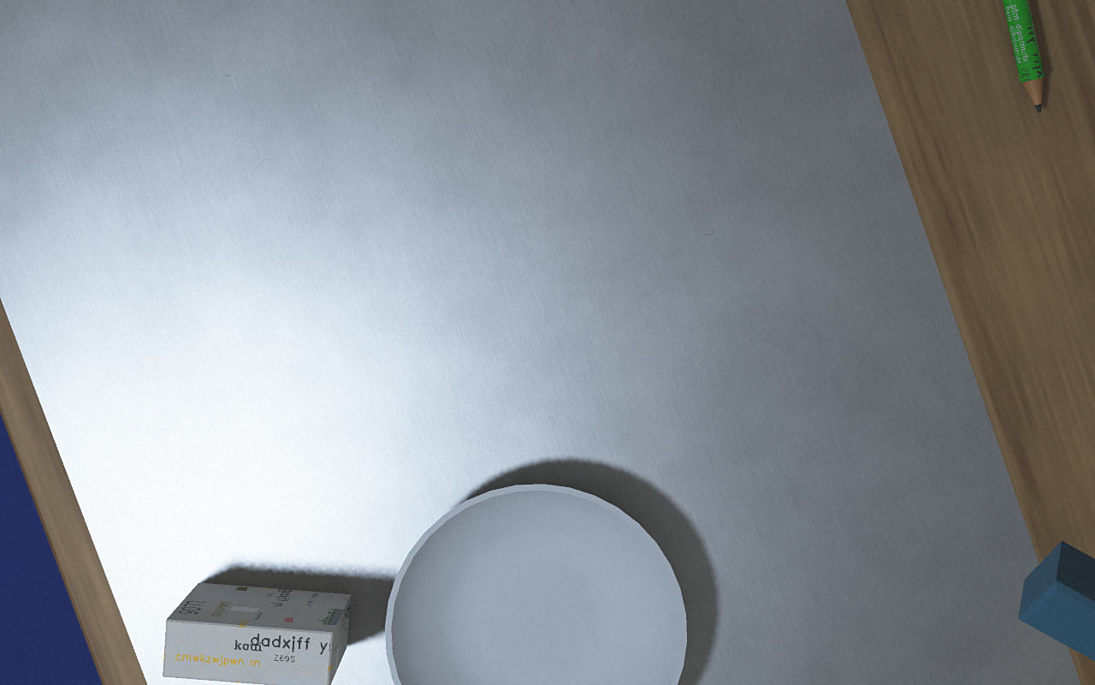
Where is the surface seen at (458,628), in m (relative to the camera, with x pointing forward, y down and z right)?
(0.961, 0.138, -0.043)

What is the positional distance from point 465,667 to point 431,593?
4.2 cm

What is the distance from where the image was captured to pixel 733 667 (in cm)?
96.6

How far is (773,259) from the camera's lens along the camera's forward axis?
95.1 centimetres

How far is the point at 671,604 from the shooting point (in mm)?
932

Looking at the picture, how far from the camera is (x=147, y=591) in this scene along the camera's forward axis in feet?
3.159

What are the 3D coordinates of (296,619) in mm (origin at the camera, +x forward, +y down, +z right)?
(899, 126, -114)

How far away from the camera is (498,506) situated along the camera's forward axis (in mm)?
936

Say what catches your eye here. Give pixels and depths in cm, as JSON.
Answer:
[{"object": "bowl", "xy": [535, 597], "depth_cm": 96.0}]

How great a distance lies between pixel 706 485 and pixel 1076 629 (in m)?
0.274

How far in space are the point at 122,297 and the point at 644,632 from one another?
298mm

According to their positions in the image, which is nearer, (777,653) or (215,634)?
(215,634)

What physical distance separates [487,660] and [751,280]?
22.4 centimetres

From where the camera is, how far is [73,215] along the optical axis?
94.9 cm

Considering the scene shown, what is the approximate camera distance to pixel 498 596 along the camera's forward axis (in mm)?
959

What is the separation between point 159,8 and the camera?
0.942 metres

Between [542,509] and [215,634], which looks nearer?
[215,634]

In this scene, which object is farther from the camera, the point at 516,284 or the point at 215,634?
the point at 516,284
